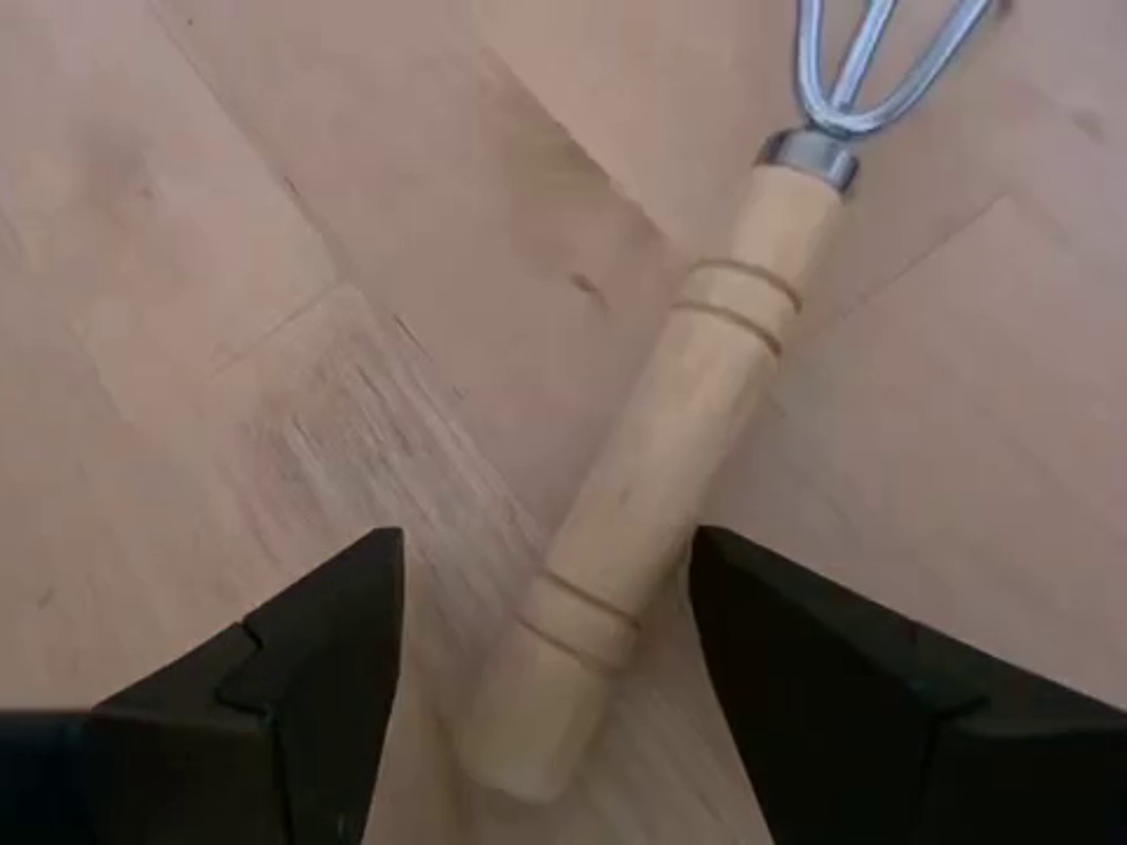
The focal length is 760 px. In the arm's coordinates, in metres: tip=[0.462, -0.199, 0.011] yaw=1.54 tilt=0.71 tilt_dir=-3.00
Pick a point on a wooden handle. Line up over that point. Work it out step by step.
Wooden handle: pixel (527, 731)
Going straight down, the gripper lands at: (544, 556)
Error right in the image ≈ -0.003 m
Error up in the image ≈ -0.024 m
Image right, in the arm's axes = (cos(yaw), sin(yaw)) = (cos(1.54), sin(1.54)) = (0.031, 1.000)
Image up, in the arm's axes = (-sin(yaw), cos(yaw)) = (-1.000, 0.031)
Move = error right × image right + error up × image up = -0.003 × (0.031, 1.000) + (-0.024) × (-1.000, 0.031) = (0.024, -0.004) m
Goal = tip + move = (0.462, -0.199) + (0.024, -0.004) = (0.486, -0.203) m
Length of the move = √(0.024² + (-0.004)²) = 0.024 m
Lined up before the move (within 0.02 m)? 0.024 ≥ 0.02, so no
